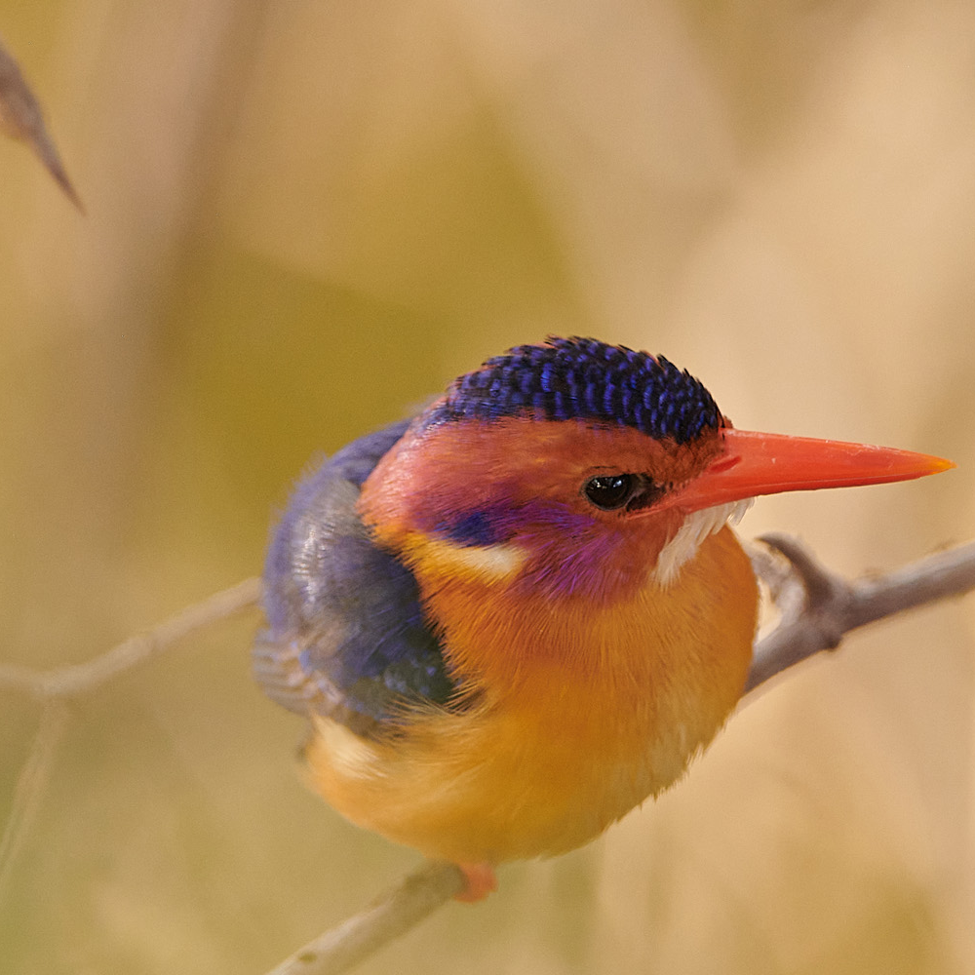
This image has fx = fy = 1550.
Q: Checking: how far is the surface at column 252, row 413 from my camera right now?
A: Approximately 18.2 cm.
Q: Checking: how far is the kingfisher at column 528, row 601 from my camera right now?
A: Approximately 13.8 cm.
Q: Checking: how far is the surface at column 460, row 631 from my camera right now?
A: Approximately 14.0 cm.
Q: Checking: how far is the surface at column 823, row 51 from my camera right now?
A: Approximately 19.0 cm.
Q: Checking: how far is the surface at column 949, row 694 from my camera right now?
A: Approximately 17.8 cm.
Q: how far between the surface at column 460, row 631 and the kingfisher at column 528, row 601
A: Straight line: 0.7 cm.
